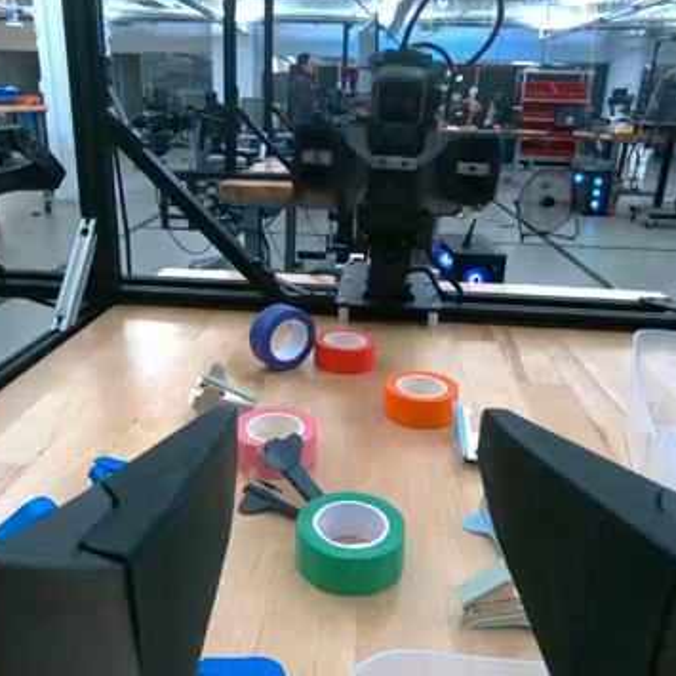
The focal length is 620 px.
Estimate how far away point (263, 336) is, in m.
0.588
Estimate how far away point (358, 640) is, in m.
0.302
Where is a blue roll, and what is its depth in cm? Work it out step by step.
Position in the image: (282, 355)
Edges: (255, 319), (307, 354)
Apparent size = √((307 − 255)² + (354 − 319)²) = 63 px
Actual size ≈ 6.0 cm
Depth = focal length × actual size / apparent size = 620 × 6.0 / 63 = 59.0 cm
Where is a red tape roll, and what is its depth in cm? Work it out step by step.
Position in the image: (345, 353)
Edges: (315, 350), (376, 350)
Apparent size = 376 − 315 = 61 px
Actual size ≈ 5.9 cm
Depth = focal length × actual size / apparent size = 620 × 5.9 / 61 = 60.0 cm
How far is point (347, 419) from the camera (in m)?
0.514
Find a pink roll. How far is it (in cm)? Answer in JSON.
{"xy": [269, 421], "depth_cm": 46.1}
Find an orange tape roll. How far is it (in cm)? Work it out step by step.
Position in the image: (421, 391)
Edges: (385, 399), (456, 399)
Apparent size = 456 − 385 = 71 px
Actual size ≈ 5.7 cm
Depth = focal length × actual size / apparent size = 620 × 5.7 / 71 = 49.8 cm
